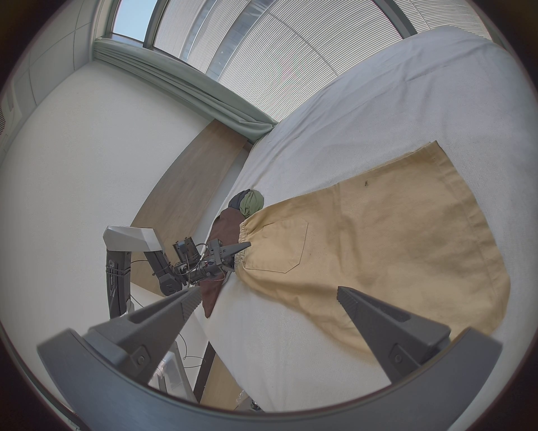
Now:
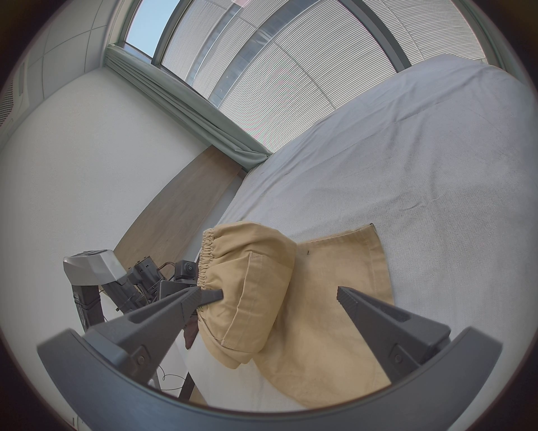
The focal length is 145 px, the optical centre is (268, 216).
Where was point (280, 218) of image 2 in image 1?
[293, 178]
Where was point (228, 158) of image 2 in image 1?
[233, 131]
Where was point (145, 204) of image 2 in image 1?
[154, 183]
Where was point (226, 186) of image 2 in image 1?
[232, 160]
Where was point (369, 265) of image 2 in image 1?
[391, 205]
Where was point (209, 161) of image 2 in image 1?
[214, 135]
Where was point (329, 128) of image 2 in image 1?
[337, 91]
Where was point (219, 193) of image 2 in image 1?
[227, 166]
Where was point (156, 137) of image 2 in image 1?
[157, 118]
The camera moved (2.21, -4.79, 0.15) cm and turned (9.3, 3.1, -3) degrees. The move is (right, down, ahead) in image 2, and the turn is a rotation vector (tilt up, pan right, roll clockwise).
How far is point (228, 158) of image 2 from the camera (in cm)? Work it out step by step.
Match in image 1: (233, 131)
Lens distortion: too large to triangulate
Depth ≈ 138.9 cm
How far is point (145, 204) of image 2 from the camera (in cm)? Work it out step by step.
Match in image 1: (154, 183)
Lens distortion: too large to triangulate
Depth ≈ 82.9 cm
